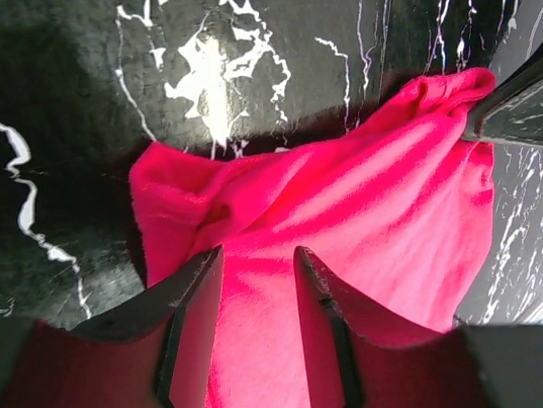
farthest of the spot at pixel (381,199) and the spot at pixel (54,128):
the spot at pixel (381,199)
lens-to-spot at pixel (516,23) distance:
248 mm
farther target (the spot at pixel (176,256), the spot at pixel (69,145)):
the spot at pixel (176,256)
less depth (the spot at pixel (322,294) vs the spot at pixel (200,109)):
the spot at pixel (322,294)
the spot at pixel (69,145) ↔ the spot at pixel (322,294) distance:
83 mm
